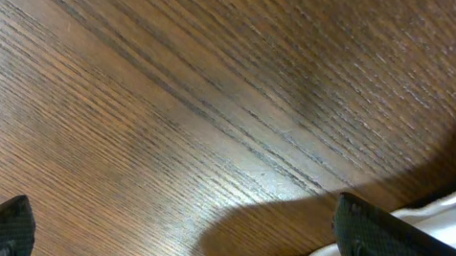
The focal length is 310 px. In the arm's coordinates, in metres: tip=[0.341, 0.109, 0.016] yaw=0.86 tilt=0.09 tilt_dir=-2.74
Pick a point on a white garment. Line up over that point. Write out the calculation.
White garment: pixel (454, 219)
Going straight down, the gripper lands at: (188, 160)
Offset right in the image ≈ 0.104 m
Offset up in the image ≈ -0.020 m
Image right, in the arm's axes = (cos(yaw), sin(yaw)) = (cos(0.86), sin(0.86)) = (0.652, 0.758)
Image up, in the arm's axes = (-sin(yaw), cos(yaw)) = (-0.758, 0.652)
Move = offset right * image right + offset up * image up = 0.104 * (0.652, 0.758) + (-0.020) * (-0.758, 0.652) = (0.083, 0.066) m
Goal = tip + move = (0.341, 0.109) + (0.083, 0.066) = (0.424, 0.175) m
Length of the move = sqrt(0.083^2 + 0.066^2) = 0.106 m
Lined up before the move (within 0.02 m)? 0.106 >= 0.02, so no
